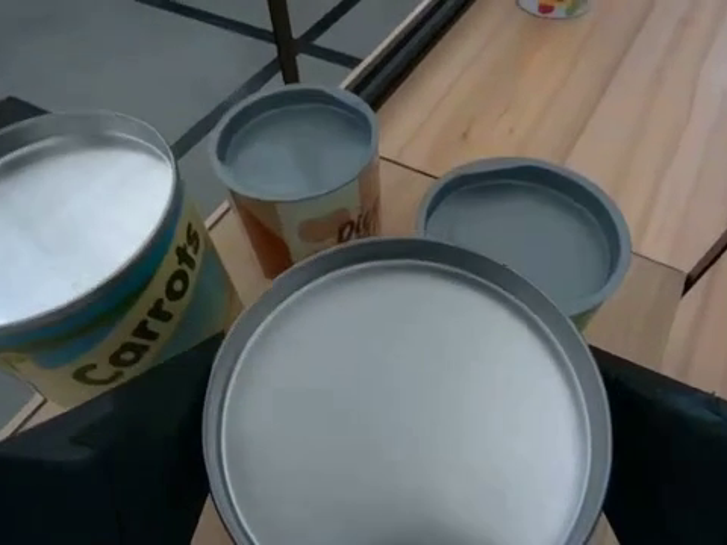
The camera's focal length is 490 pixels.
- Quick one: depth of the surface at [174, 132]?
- Somewhere near 162.8 centimetres.
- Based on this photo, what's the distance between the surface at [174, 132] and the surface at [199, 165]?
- Somewhere around 20.6 centimetres.
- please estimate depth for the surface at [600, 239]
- 15.3 centimetres or so.
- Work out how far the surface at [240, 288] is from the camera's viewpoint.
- It's roughly 21.6 centimetres from the lens.
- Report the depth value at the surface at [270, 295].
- 9.3 centimetres.
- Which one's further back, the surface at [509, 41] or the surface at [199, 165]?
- The surface at [199, 165] is deeper.
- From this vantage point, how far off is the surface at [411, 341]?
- I'd estimate 9.0 centimetres.
